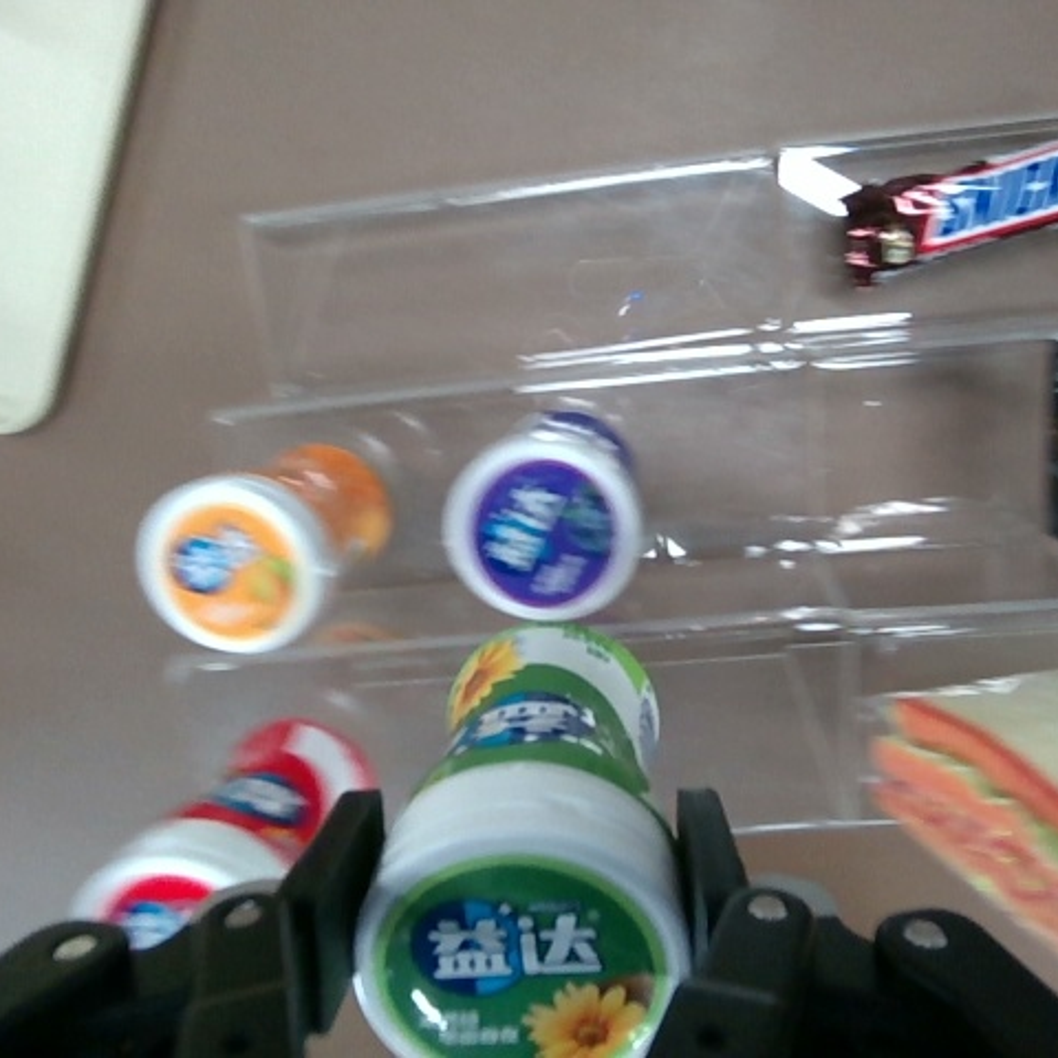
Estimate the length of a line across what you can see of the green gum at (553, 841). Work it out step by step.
Real size ≈ 4.5 cm
Opposite edges: (389, 841), (671, 841)
Size in the image = 671 - 389 = 282 px
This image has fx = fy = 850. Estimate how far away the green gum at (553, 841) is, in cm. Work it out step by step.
Distance = focal length * real size / size in the image = 850 * 4.5 / 282 = 13.6 cm
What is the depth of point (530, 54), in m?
0.37
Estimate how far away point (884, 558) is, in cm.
41.2
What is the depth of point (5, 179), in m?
0.40
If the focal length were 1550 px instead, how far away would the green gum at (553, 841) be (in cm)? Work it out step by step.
Distance = focal length * real size / size in the image = 1550 * 4.5 / 282 = 24.7 cm
